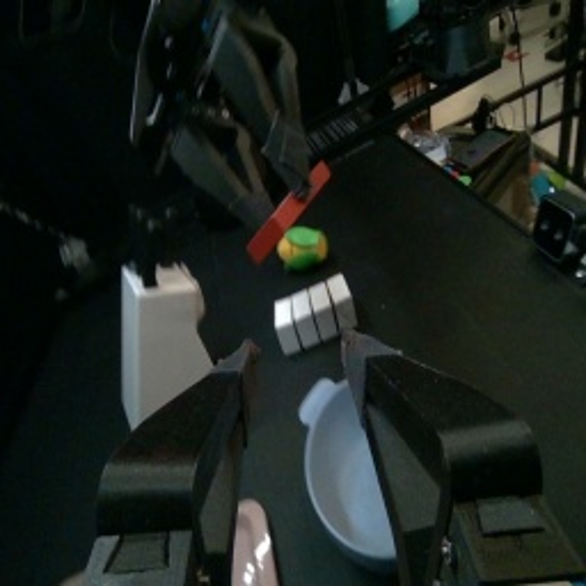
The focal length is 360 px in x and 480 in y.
Input: Camera-to-spot at pixel column 154, row 529 range?
a. 44 mm
b. 69 mm
Output: b. 69 mm
Input: Camera-to-spot at pixel column 495, row 456 range?
a. 37 mm
b. 72 mm
c. 10 mm
d. 19 mm
Output: b. 72 mm
Input: Camera-to-spot at pixel column 511, row 470 range?
a. 71 mm
b. 118 mm
Output: a. 71 mm
